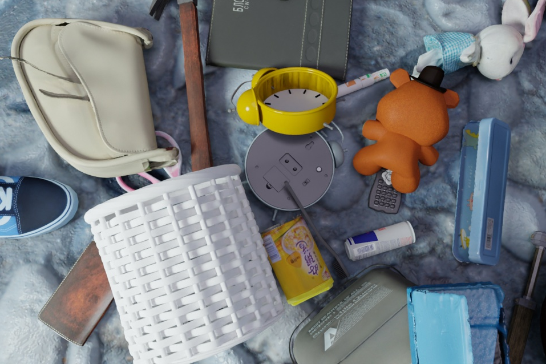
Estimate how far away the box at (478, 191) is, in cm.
75.3
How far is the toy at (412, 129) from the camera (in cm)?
71.8
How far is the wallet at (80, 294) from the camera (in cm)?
69.9
